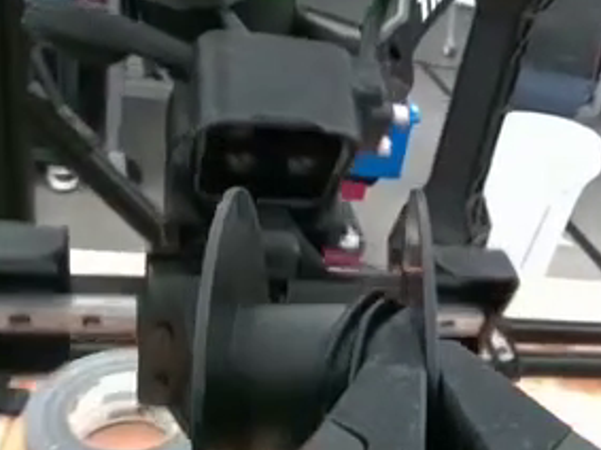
Question: For the surface at (x=209, y=117) and the surface at (x=512, y=24), whose distance to the camera is larger?
Answer: The surface at (x=512, y=24)

Question: Distance, the surface at (x=134, y=90) to the surface at (x=73, y=202)?
Answer: 46.2 centimetres

Question: Find the depth of the surface at (x=134, y=90).
Answer: 253.9 centimetres

Question: Depth of the surface at (x=226, y=417) from the viewer?
Answer: 11.5 centimetres

Question: Need to know the nearer one: the surface at (x=264, y=226) or the surface at (x=330, y=397).
Answer: The surface at (x=330, y=397)

Question: At what distance from the camera does the surface at (x=73, y=202) appear?
Answer: 241.6 centimetres

Question: Give an estimate of the distance between the surface at (x=330, y=397) and the surface at (x=264, y=226).
Answer: 11.5 centimetres

Question: How far does the surface at (x=209, y=117) sit from the surface at (x=512, y=24)?
Answer: 37.4 centimetres

